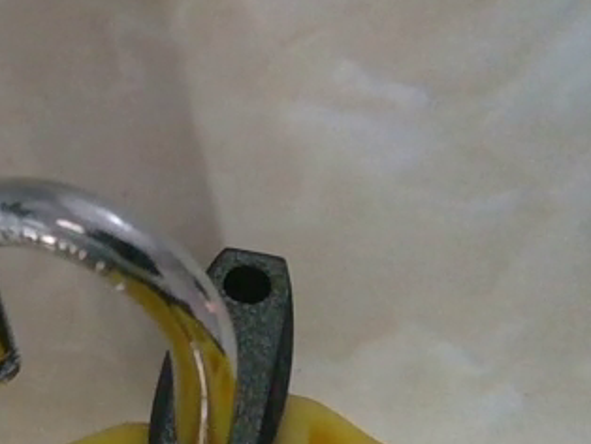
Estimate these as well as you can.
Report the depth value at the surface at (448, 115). Approx. 10.4 cm.
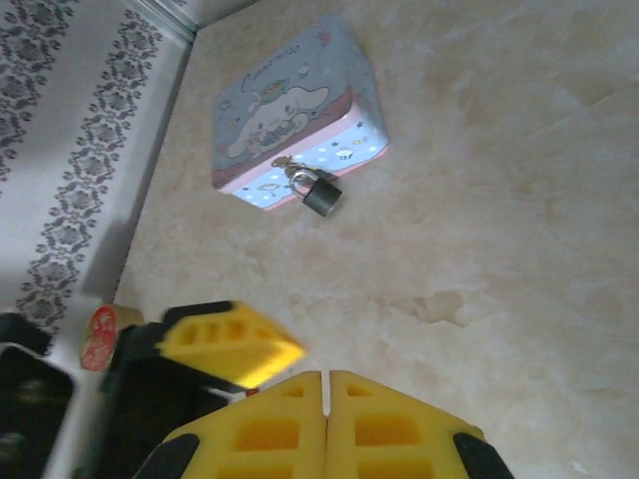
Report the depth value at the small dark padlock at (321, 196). Approx. 38.6 cm.
